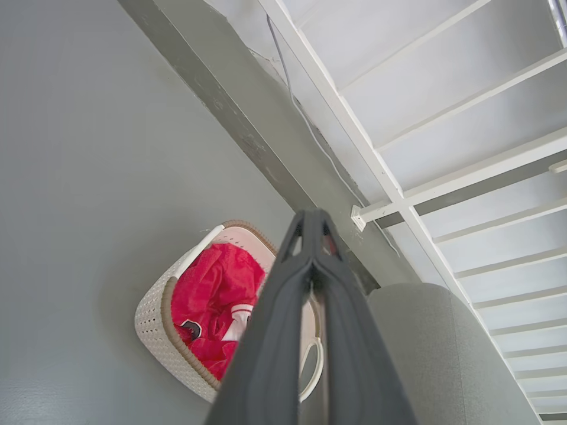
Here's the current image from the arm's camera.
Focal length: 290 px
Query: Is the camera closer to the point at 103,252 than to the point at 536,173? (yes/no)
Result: Yes
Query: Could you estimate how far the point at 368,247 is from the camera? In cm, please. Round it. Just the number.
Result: 98
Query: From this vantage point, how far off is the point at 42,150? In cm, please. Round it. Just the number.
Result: 43
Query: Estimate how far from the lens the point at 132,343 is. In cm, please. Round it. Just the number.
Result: 43
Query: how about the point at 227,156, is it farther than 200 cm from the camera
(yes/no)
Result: No
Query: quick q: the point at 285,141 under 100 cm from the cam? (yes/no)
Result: Yes
